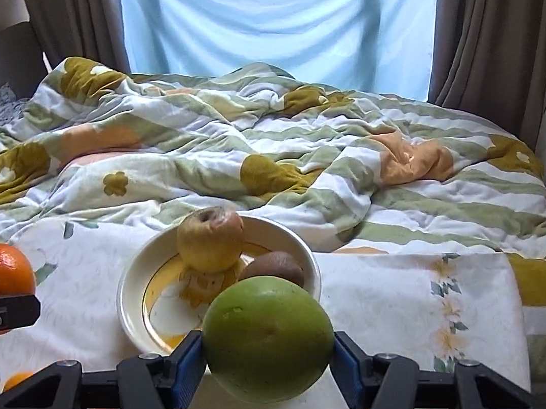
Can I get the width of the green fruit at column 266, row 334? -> around 4.3 cm
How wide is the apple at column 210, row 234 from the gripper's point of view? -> around 6.8 cm
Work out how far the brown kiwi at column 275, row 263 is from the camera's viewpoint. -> around 35.7 cm
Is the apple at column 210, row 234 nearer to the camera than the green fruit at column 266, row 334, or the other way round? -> the green fruit
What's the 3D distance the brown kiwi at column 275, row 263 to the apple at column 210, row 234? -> around 6.9 cm
